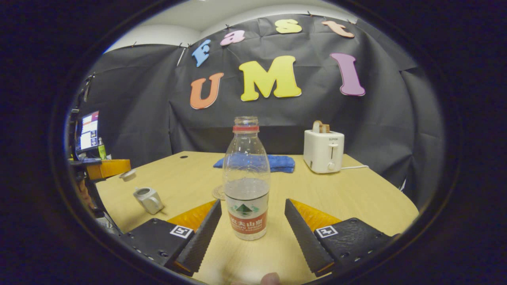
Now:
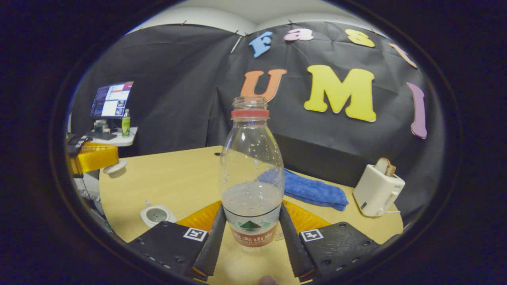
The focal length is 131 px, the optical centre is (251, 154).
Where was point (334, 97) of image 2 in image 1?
[263, 85]
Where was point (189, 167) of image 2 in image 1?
[164, 169]
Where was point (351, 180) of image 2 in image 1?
[300, 148]
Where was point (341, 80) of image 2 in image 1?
[266, 70]
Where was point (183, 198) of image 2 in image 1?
[166, 187]
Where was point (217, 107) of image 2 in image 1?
[172, 119]
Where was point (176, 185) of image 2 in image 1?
[158, 181]
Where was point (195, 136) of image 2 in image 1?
[162, 149]
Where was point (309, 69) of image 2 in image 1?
[240, 67]
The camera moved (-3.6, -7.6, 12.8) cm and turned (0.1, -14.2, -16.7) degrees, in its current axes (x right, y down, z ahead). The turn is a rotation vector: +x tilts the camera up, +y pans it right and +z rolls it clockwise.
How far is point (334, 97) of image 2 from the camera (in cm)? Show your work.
Match in image 1: (263, 85)
Lens distortion: too large to triangulate
Estimated depth ≈ 47.6 cm
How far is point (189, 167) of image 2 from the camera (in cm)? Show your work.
Match in image 1: (164, 169)
Lens distortion: too large to triangulate
Estimated depth ≈ 46.1 cm
